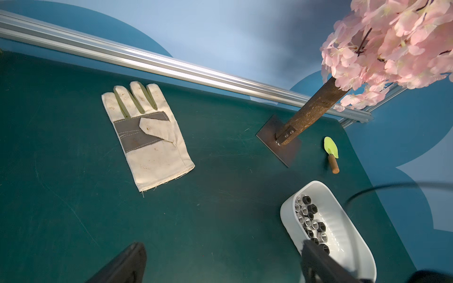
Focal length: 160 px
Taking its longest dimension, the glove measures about 0.22 meters.
